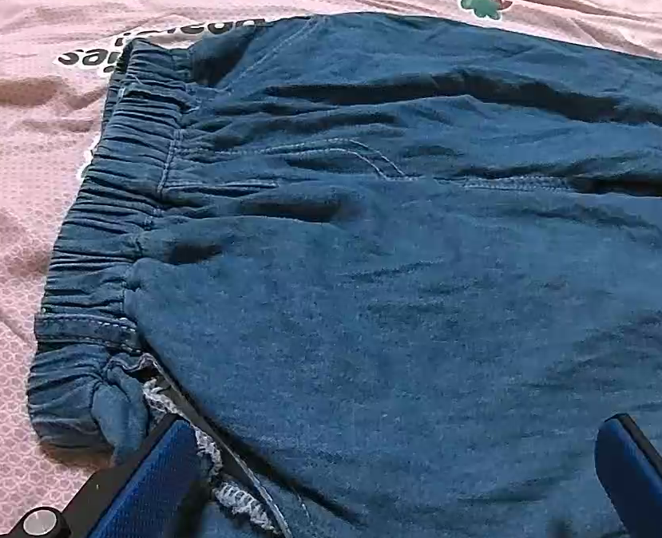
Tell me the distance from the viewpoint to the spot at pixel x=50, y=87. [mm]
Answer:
Its depth is about 260 millimetres.
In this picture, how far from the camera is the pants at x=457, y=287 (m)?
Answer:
0.164 metres.
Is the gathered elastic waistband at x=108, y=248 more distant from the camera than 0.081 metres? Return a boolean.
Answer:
True
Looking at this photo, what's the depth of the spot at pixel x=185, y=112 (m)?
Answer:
The camera is 0.225 metres from the spot at pixel x=185, y=112.
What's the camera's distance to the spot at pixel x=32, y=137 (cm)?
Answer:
About 23.6 centimetres.
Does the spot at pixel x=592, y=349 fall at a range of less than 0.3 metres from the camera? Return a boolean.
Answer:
True
